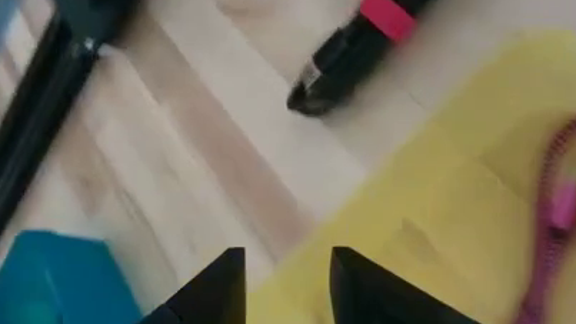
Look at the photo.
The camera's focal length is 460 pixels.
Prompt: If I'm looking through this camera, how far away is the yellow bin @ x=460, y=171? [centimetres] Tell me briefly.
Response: Around 23.3 cm.

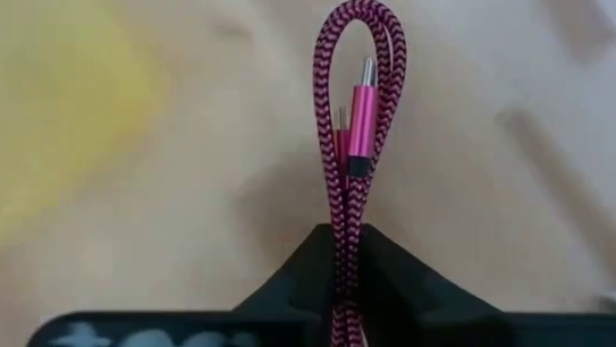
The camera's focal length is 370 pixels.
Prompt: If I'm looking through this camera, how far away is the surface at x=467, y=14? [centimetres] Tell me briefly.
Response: Around 12.0 cm.

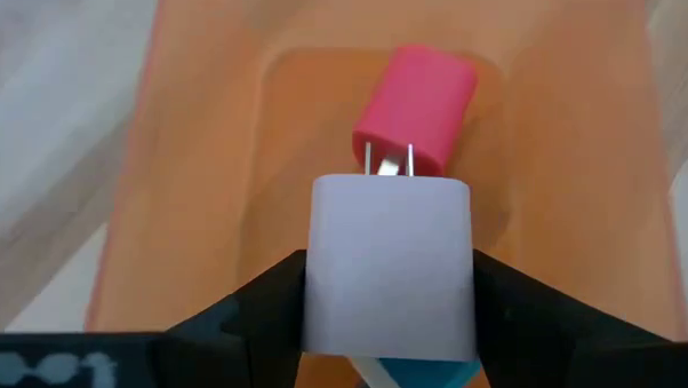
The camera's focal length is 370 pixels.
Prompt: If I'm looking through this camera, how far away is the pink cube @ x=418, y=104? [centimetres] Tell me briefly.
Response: Around 12.6 cm.

